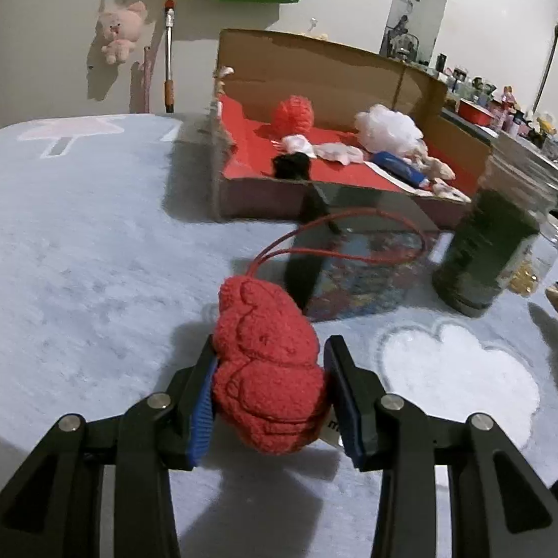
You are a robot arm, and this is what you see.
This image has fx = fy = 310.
Suppose the red knitted plush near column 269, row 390 and the red knitted ball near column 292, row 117 were shifted, keeping their distances from the camera, so it looked straight through both. Which would be in front, the red knitted plush or the red knitted ball?
1: the red knitted ball
2: the red knitted plush
2
A time-of-flight sensor at the camera times light round trips. Which gives the shorter round trip: the red knitted ball or the red knitted plush?
1: the red knitted plush
2: the red knitted ball
1
Rotate this image 180 degrees: would the red knitted ball then appear lower than the red knitted plush?
1: no
2: yes
2
